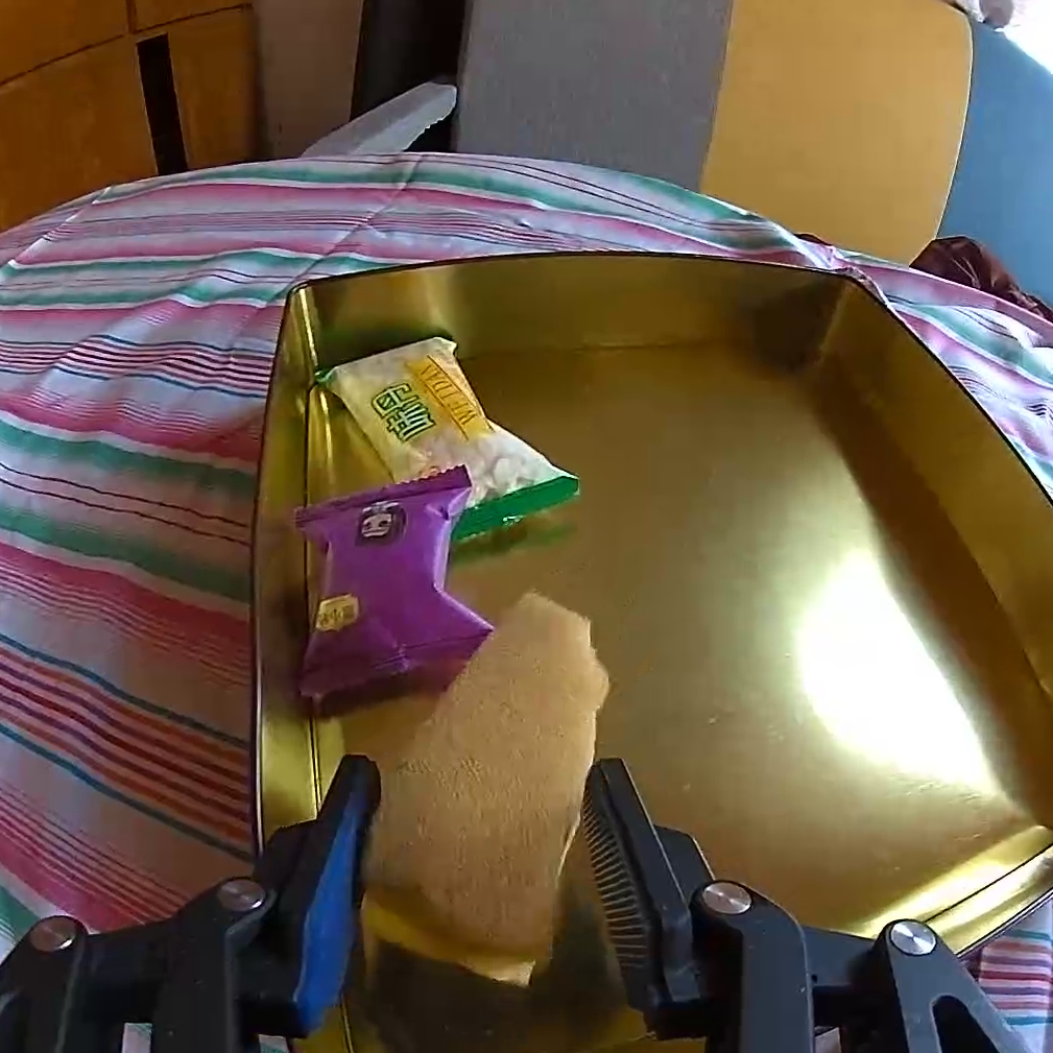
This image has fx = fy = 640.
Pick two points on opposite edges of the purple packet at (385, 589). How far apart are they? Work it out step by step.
Real size ≈ 6.3 cm
Opposite edges: (372, 488), (400, 694)
Size in the image = √((400 − 372)² + (694 − 488)²) = 208 px
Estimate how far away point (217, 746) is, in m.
0.175
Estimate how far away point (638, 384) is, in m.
0.271
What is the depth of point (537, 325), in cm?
27.0
